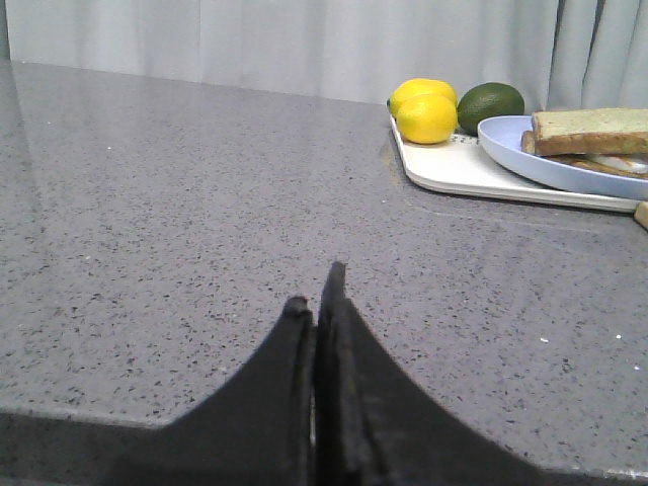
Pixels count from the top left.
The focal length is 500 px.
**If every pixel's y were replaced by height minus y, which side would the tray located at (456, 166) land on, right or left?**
Right.

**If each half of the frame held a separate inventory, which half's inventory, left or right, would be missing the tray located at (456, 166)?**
Left.

